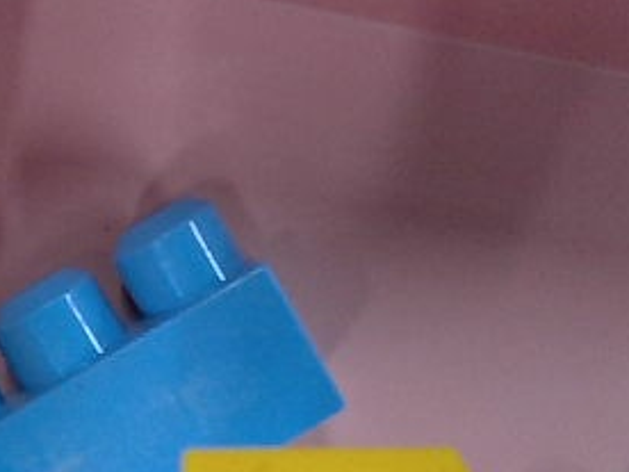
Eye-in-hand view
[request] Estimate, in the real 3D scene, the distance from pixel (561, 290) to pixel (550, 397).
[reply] 1.2 inches
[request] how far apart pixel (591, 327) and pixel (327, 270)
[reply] 3.0 inches
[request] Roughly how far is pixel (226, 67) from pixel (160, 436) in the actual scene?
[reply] 3.6 inches
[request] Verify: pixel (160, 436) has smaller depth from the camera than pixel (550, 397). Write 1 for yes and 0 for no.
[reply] 1
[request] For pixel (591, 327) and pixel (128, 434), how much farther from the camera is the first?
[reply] 2.7 inches
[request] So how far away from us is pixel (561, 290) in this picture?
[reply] 11.6 inches
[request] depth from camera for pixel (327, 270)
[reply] 10.8 inches
